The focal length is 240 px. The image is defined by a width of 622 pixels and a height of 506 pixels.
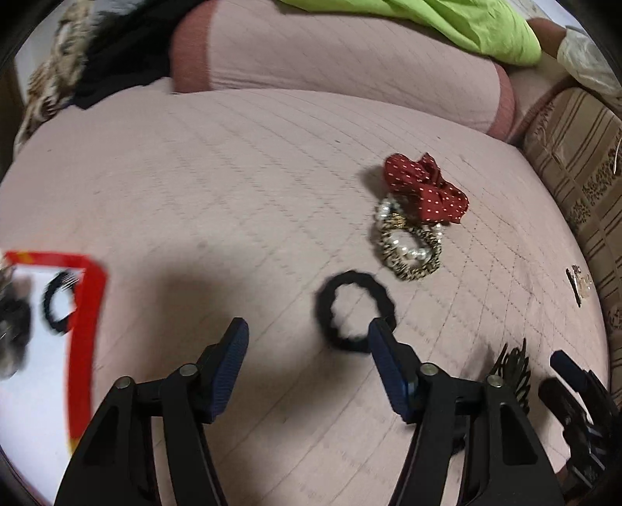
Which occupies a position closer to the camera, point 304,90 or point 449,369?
point 449,369

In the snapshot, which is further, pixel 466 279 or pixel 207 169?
pixel 207 169

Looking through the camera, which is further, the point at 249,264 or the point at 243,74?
the point at 243,74

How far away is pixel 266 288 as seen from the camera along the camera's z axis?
0.157 metres

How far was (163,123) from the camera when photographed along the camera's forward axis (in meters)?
0.246

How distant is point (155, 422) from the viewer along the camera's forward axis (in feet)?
0.328

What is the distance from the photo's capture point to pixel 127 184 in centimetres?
18.6

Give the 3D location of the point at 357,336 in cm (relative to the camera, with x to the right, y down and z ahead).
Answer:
(3.2, 5.0, 14.9)

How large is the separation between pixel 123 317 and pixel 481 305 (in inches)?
11.42

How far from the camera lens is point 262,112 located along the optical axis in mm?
270

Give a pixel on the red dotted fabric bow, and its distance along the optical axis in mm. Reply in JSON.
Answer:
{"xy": [425, 189], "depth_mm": 171}

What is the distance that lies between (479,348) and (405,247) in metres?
0.110

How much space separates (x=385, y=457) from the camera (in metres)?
0.108

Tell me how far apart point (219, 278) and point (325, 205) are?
105 mm

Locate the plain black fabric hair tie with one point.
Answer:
[355, 311]

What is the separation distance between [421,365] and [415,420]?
22 millimetres

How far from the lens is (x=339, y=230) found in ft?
0.618

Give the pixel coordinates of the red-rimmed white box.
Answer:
(87, 304)

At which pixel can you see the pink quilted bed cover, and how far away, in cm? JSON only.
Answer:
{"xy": [194, 175], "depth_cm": 19.9}

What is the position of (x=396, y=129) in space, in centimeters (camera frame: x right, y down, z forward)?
(12.5, -18.7, 29.0)

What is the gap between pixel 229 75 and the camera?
0.317 m
